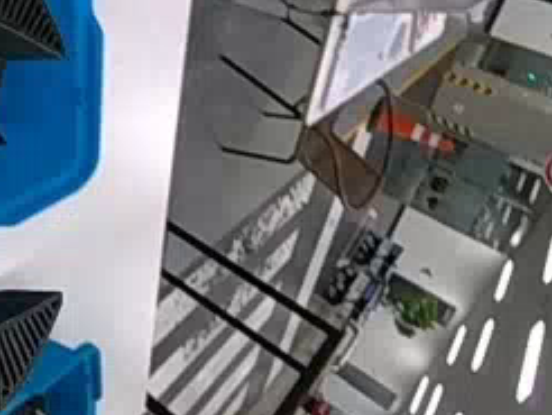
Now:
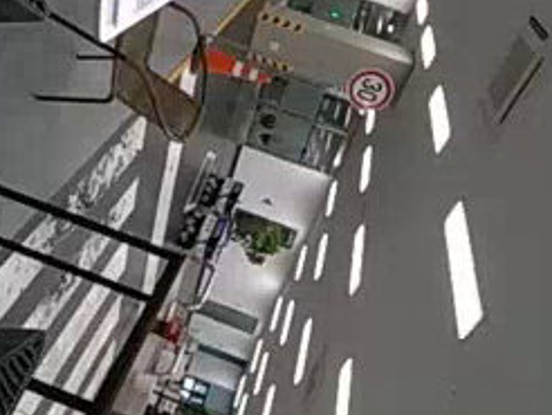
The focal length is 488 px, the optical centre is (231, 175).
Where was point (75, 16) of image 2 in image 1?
[268, 76]
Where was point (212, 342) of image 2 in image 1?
[342, 406]
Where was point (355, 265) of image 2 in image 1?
[528, 367]
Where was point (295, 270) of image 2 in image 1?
[448, 351]
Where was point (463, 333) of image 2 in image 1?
out of view
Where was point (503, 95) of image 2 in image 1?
out of view
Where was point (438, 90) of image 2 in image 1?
out of view
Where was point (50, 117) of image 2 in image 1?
[231, 167]
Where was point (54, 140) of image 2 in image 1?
[231, 188]
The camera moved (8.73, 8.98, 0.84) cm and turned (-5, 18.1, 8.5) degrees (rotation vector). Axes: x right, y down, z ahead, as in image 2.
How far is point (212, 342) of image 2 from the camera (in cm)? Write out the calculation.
In image 1: (342, 406)
Lens distortion: small
Without the rotation = (342, 406) rotated by (5, -18.1, -8.5) degrees = (213, 343)
Shift in x = 213 - 212 = 1 px, too small to triangulate
Depth ≈ 965.6 cm
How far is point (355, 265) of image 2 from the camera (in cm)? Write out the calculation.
In image 1: (528, 367)
Lens distortion: small
Without the rotation = (528, 367) rotated by (5, -18.1, -8.5) degrees = (359, 270)
Shift in y = 270 - 265 = 5 px, too small to triangulate
Depth ≈ 666.4 cm
